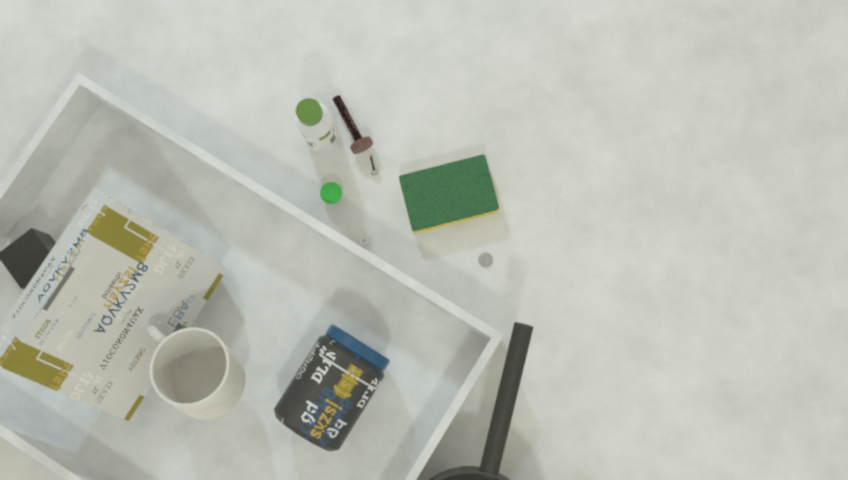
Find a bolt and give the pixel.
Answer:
[352,128]

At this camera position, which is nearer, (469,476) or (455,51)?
(469,476)

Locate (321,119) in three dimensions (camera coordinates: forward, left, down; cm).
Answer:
(110.2, 11.9, -14.0)

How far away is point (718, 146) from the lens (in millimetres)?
1176

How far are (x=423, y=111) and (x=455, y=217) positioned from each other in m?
0.149

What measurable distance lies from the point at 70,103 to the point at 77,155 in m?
0.082

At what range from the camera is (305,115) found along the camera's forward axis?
1.087 metres

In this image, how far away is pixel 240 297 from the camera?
3.827 feet

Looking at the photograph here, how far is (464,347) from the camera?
1147 millimetres

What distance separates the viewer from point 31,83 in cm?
122.3

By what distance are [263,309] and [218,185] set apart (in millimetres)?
168

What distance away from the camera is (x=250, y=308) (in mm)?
1164

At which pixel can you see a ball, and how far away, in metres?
(331,192), 1.158 metres

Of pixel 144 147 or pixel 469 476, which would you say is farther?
pixel 144 147

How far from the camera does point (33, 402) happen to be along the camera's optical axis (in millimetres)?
1156

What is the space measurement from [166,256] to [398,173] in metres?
0.301

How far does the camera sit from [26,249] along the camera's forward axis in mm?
1133

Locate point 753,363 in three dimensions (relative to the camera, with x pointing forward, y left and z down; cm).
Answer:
(113.4, -39.5, 14.8)
